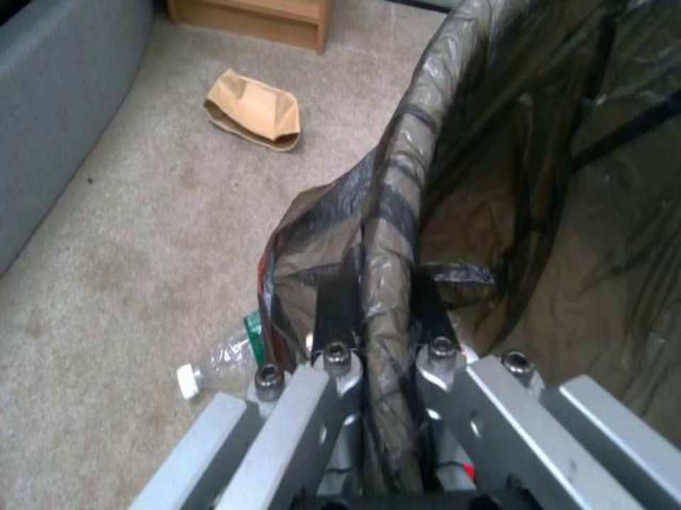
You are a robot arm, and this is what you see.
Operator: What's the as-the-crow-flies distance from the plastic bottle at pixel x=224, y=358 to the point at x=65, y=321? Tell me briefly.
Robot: ~247 millimetres
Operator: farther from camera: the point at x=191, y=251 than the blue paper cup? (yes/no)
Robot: I can't see the blue paper cup here.
